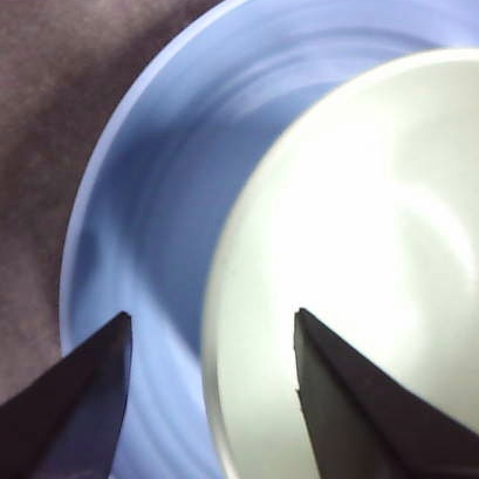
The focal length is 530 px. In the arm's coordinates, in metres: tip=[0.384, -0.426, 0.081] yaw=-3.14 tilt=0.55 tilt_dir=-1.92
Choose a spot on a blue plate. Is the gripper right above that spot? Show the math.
Blue plate: pixel (197, 121)
Spot straight below the gripper: (219, 326)
Offset right in the picture ≈ 0.000 m
Offset up in the picture ≈ 0.058 m
Picture right, in the arm's axes = (cos(yaw), sin(yaw)) = (cos(-3.14), sin(-3.14)) = (-1.000, -0.002)
Picture up, in the arm's axes = (-sin(yaw), cos(yaw)) = (0.002, -1.000)
Move = offset right × picture right + offset up × picture up = 0.000 × (-1.000, -0.002) + 0.058 × (0.002, -1.000) = (0.000, -0.058) m
New position = tip + move = (0.384, -0.426) + (0.000, -0.058) = (0.384, -0.484) m
Length of the move = √(0.000² + (-0.058)²) = 0.058 m
Lined up (within 0.02 m)? 0.058 ≥ 0.02, so no
